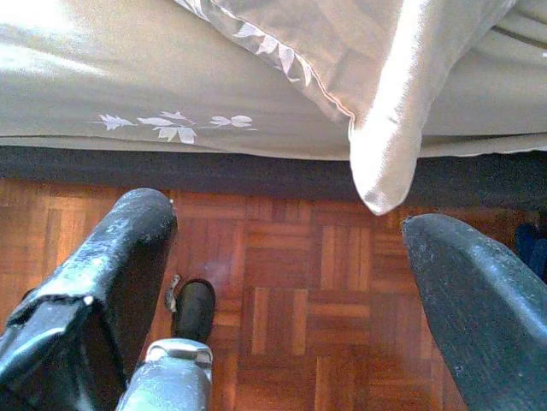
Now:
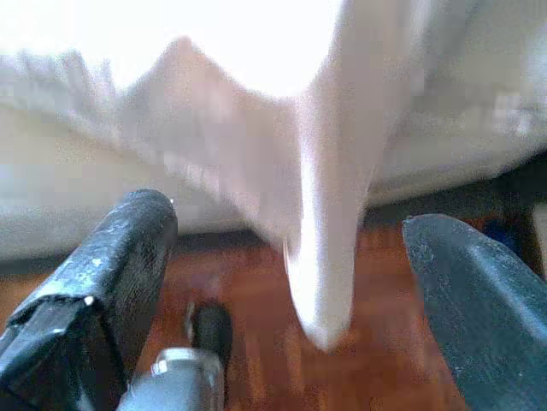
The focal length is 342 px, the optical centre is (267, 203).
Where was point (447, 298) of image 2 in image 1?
on the gripper
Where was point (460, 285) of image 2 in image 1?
on the gripper
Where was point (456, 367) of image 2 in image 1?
on the gripper
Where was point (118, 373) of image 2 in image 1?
on the gripper
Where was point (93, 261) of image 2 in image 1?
on the gripper
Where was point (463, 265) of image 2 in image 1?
on the gripper
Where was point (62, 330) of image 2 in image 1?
on the gripper
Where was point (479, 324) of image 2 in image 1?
on the gripper
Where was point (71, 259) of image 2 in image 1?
on the gripper
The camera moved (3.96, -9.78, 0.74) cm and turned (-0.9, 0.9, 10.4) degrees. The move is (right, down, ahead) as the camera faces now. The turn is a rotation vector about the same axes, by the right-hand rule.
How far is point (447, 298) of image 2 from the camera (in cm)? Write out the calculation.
In image 1: it moves with the camera, so can't triangulate
Estimated depth ≈ 8.0 cm
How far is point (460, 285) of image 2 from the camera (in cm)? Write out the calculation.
In image 1: it moves with the camera, so can't triangulate
Estimated depth ≈ 7.4 cm
